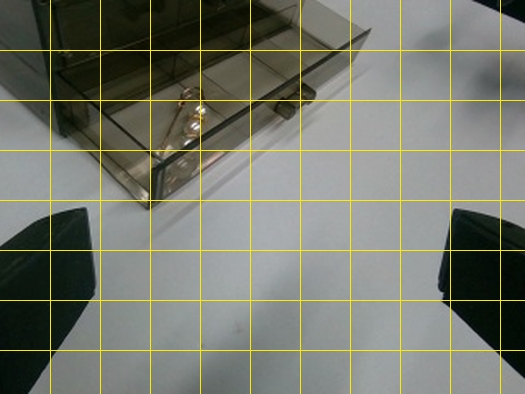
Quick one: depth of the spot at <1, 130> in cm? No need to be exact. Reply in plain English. The spot at <1, 130> lies at roughly 17 cm from the camera.
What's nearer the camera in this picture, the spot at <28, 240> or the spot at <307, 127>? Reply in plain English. For the spot at <28, 240> versus the spot at <307, 127>, closer to the camera is the spot at <28, 240>.
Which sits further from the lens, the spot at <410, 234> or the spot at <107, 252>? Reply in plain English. In terms of distance to the camera, between the spot at <107, 252> and the spot at <410, 234> the larger belongs to the spot at <410, 234>.
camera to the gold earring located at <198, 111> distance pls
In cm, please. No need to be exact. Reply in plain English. The range from the camera to the gold earring located at <198, 111> is 22 cm.
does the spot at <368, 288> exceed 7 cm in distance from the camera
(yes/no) Yes
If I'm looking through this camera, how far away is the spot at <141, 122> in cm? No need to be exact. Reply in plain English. The picture puts the spot at <141, 122> at a depth of 20 cm.
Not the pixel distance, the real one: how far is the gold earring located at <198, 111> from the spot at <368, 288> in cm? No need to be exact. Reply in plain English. From the gold earring located at <198, 111> to the spot at <368, 288> it is 14 cm.
